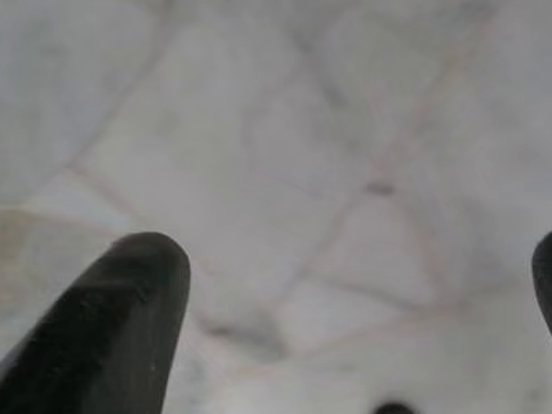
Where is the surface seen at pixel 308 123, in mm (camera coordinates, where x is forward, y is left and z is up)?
(700, -41, 101)

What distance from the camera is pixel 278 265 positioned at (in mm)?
673

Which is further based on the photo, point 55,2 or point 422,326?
point 55,2

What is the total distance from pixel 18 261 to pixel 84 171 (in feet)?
0.468

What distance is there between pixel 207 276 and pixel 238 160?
0.147m

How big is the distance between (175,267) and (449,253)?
23.43 inches

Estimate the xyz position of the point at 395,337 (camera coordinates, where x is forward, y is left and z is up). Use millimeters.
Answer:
(641, -139, -152)

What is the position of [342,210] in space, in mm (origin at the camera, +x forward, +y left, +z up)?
(672, -81, -5)

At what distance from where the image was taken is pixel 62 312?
0.238 ft

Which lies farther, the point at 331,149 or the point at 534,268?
the point at 331,149

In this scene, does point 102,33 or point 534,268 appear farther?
point 102,33

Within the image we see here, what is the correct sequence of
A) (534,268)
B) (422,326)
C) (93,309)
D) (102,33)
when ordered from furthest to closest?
(102,33)
(422,326)
(534,268)
(93,309)

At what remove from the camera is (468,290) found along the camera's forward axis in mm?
637

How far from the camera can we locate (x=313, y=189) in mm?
682

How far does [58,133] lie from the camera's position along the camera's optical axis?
0.826 meters

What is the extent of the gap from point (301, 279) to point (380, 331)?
0.110 meters

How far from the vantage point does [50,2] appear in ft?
2.868

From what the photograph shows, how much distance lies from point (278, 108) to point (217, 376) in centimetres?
33.3

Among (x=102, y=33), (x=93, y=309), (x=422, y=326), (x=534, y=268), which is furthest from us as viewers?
(x=102, y=33)

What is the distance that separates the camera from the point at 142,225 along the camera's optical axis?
2.359 ft

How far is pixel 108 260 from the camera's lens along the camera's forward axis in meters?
0.089

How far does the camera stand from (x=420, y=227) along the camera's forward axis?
2.155 feet
